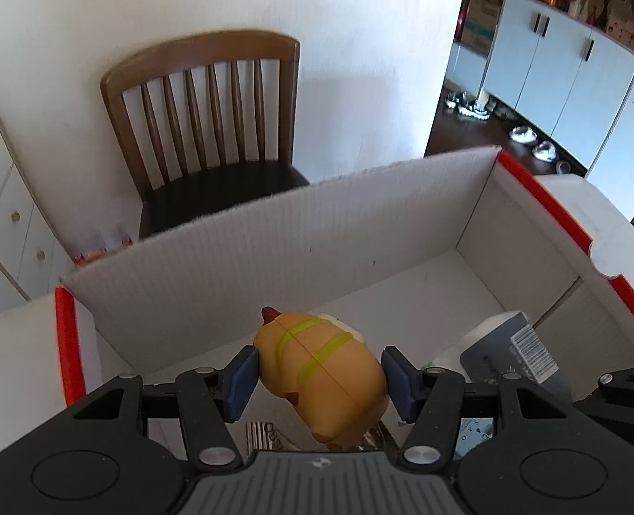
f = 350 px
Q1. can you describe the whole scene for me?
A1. a black gripper holds an orange-yellow object with greenish stripes above an open white box with red edges, which has a few items inside. behind the box there's a wooden chair against a pale wall. off to the right are white cabinets with dark handles and some shoes on a dark floor.

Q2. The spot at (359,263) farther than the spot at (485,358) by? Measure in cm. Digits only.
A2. 6.0

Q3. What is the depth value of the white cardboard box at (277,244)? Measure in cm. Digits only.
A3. 18.2

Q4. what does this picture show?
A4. a black gripper is holding a soft-looking orange-yellow toy over an open white cardboard box, with a wooden chair behind it.

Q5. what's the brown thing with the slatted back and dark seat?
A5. a wooden chair

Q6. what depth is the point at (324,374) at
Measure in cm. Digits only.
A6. 12.3

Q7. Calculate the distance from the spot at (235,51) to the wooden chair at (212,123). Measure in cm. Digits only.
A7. 20.0

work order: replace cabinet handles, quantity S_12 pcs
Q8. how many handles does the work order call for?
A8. the work order calls for S_12 pcs.

